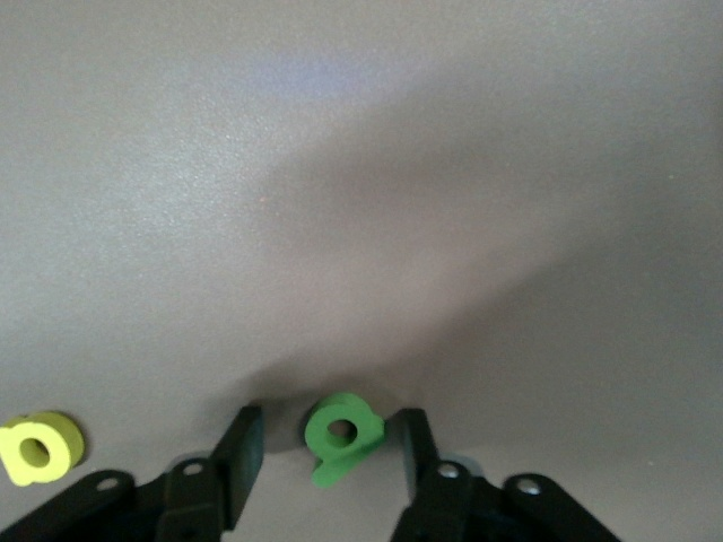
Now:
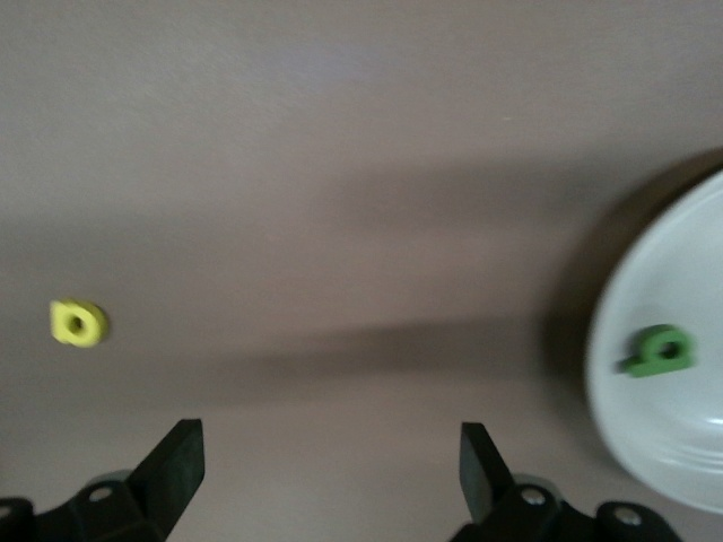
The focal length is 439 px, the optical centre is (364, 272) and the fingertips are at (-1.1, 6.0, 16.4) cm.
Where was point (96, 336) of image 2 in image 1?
[69, 459]
